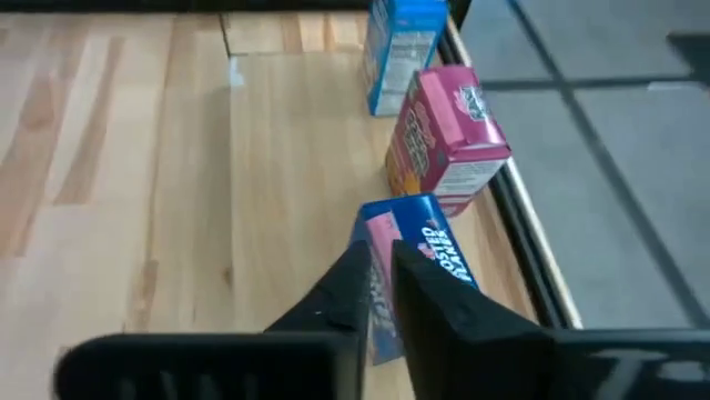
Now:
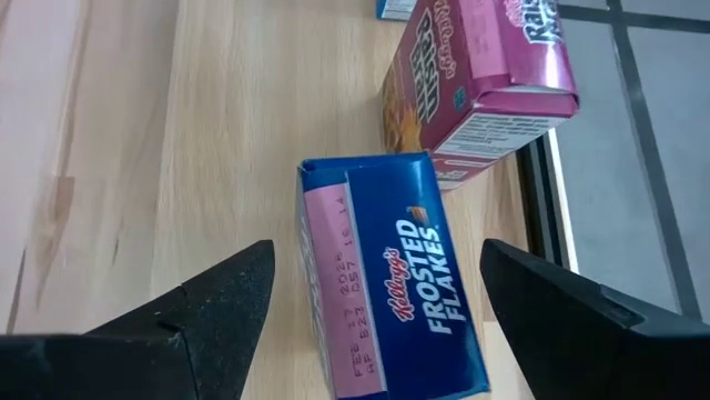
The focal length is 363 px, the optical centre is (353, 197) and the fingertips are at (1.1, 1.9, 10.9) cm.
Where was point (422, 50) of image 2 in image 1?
[411, 134]
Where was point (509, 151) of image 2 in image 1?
[480, 187]
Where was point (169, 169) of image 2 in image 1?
[239, 240]
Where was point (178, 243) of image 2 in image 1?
[252, 295]
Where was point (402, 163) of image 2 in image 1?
[418, 197]
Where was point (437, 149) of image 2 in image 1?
[434, 191]
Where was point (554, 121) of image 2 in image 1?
[499, 162]
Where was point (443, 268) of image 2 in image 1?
[452, 252]
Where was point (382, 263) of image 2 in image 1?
[418, 252]
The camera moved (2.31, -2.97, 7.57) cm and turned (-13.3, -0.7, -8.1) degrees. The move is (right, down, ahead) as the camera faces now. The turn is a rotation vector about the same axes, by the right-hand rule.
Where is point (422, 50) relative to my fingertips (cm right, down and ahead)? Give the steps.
In image 1: (411, 134)
Lens distortion: small
Without the rotation = (411, 134) rotated by (13.3, 0.7, 8.1) degrees = (435, 52)
Disparity in x = 435 - 422 = 13 px
Pixels from centre = 435 - 353 = 82 px
Depth = (focal length * move right - pixels from centre * move ahead) / disparity = (363 * 2.31 - 82 * 7.57) / 13 = (838.53 - 620.74) / 13 = 217.79 / 13 = 16.8 cm
Right of the camera = (x - centre x) * depth / focal length = (422 - 353) * 16.8 / 363 = 3.2 cm
Down from the camera = (y - centre y) * depth / focal length = (50 - 197) * 16.8 / 363 = -6.8 cm
Offset = (right, down, depth) - fingertips = (3.2, -6.8, 16.8) - (1.1, 1.9, 10.9) = (2.1, -8.7, 5.9) cm
Between the fingers? no
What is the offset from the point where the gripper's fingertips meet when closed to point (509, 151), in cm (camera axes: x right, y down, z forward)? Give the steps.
In image 1: (480, 187)
Lens distortion: small
Without the rotation = (480, 187) rotated by (13.3, 0.7, 8.1) degrees = (495, 120)
Disparity in y = 120 - 151 = -31 px
Pixels from centre = 120 - 197 = -77 px
Depth = (focal length * move down - pixels from centre * move ahead) / disparity = (363 * (-2.97) - (-77) * 7.57) / (-31) = (-1078.11 - (-582.89)) / (-31) = -495.22 / (-31) = 16.0 cm
Right of the camera = (x - centre x) * depth / focal length = (509 - 353) * 16.0 / 363 = 6.9 cm
Down from the camera = (y - centre y) * depth / focal length = (151 - 197) * 16.0 / 363 = -2.0 cm
Offset = (right, down, depth) - fingertips = (6.9, -2.0, 16.0) - (1.1, 1.9, 10.9) = (5.8, -3.9, 5.1) cm
Between the fingers? no
